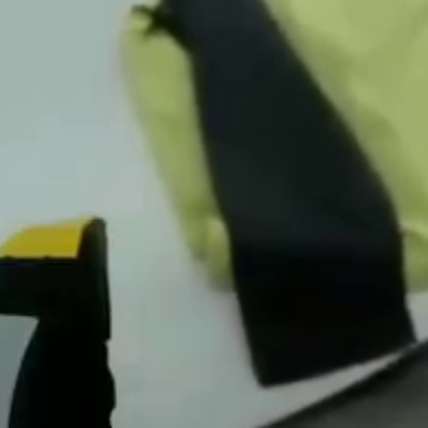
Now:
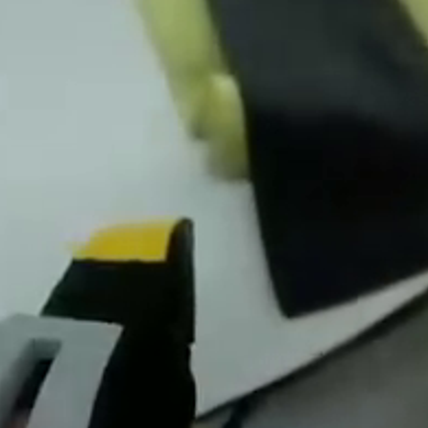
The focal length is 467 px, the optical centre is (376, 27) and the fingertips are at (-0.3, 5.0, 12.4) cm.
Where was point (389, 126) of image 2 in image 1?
[344, 257]
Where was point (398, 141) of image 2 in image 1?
[351, 267]
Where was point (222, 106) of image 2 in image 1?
[215, 240]
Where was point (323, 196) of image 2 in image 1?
[291, 304]
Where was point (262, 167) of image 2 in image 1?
[244, 284]
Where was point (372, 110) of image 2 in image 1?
[331, 246]
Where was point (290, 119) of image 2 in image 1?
[265, 252]
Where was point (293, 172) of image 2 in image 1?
[269, 288]
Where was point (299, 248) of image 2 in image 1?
[273, 340]
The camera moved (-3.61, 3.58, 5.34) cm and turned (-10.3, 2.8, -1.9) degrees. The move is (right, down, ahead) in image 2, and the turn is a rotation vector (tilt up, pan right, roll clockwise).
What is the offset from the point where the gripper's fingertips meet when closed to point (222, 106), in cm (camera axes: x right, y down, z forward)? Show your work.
In image 1: (215, 240)
Lens distortion: too large to triangulate
Depth by eye ≈ 15.3 cm
Right of the camera ≈ -5.3 cm
Down from the camera ≈ 2.7 cm
Offset = (right, down, depth) − fingertips = (-5.3, 2.7, 15.3) − (-0.3, 5.0, 12.4) = (-5.0, -2.3, 2.9) cm
Would the fingertips close on that exact spot? no
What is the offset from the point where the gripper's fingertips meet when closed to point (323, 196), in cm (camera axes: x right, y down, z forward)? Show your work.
In image 1: (291, 304)
Lens distortion: too large to triangulate
Depth by eye ≈ 16.2 cm
Right of the camera ≈ -1.9 cm
Down from the camera ≈ 6.2 cm
Offset = (right, down, depth) − fingertips = (-1.9, 6.2, 16.2) − (-0.3, 5.0, 12.4) = (-1.6, 1.2, 3.8) cm
Would the fingertips close on that exact spot? no
